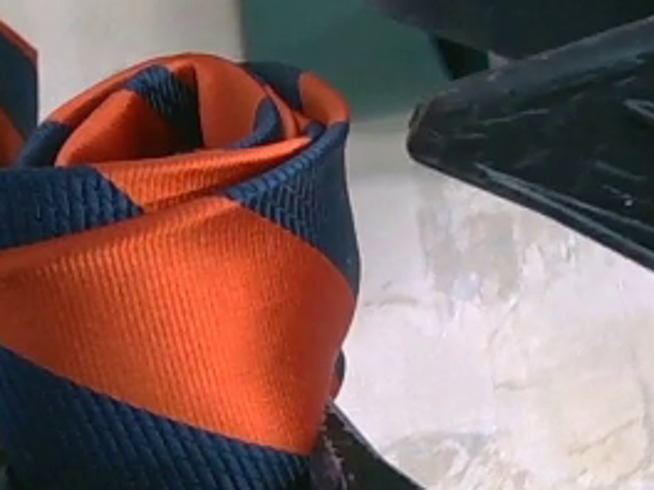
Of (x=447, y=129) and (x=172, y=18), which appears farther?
(x=172, y=18)

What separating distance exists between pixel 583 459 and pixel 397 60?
283 mm

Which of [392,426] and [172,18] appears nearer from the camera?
[172,18]

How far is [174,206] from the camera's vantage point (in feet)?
0.311

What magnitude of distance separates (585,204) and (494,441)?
283 millimetres

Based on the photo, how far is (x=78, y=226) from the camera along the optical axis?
9.3 centimetres

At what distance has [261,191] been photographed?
10.0 cm

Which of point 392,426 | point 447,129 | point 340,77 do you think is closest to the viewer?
point 447,129

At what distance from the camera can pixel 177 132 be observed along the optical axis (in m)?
0.142

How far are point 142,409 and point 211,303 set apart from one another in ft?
0.044

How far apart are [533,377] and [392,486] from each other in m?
0.383

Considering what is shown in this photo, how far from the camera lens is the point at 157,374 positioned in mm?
98

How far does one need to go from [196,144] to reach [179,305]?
50mm

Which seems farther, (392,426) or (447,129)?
(392,426)

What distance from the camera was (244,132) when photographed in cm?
13.2

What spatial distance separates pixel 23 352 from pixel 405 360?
31.1 centimetres

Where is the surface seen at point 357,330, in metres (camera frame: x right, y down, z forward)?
(0.011, 0.033, 0.377)

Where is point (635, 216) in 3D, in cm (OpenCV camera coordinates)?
(5.4, -0.5, 17.7)

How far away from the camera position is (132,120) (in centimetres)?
13.7

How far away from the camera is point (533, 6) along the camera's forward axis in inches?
9.00

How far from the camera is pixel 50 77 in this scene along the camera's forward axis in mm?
283

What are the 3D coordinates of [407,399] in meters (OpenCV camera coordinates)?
(0.032, 0.063, 0.397)

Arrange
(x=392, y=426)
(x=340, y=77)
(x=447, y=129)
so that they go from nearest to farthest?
(x=447, y=129) < (x=340, y=77) < (x=392, y=426)
